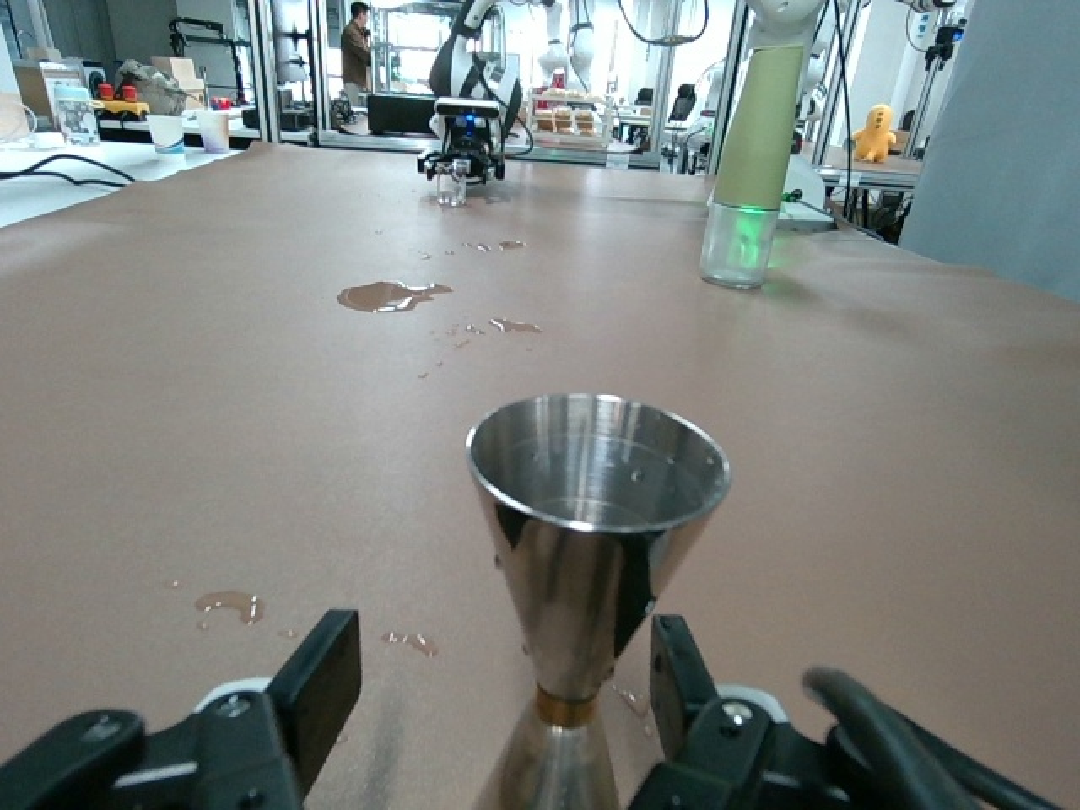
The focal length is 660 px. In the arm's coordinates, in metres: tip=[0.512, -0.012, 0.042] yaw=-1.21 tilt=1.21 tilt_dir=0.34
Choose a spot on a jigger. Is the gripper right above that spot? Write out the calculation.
Jigger: at (594, 508)
Spot straight below the gripper: (504, 659)
Offset right in the picture ≈ 0.018 m
Offset up in the picture ≈ -0.007 m (measured in the arm's xy plane; from this camera angle, the point appears above the landing spot)
Picture right, in the arm's axes = (cos(yaw), sin(yaw)) = (cos(-1.21), sin(-1.21)) = (0.353, -0.936)
Picture up, in the arm's axes = (-sin(yaw), cos(yaw)) = (0.936, 0.353)
Move = offset right · picture right + offset up · picture up = 0.018 · (0.353, -0.936) + (-0.007) · (0.936, 0.353) = (0.000, -0.019) m
New position = tip + move = (0.512, -0.012) + (0.000, -0.019) = (0.512, -0.031) m
Length of the move = √(0.000² + (-0.019)²) = 0.019 m
Lined up (within 0.02 m)? 0.019 < 0.02, so yes
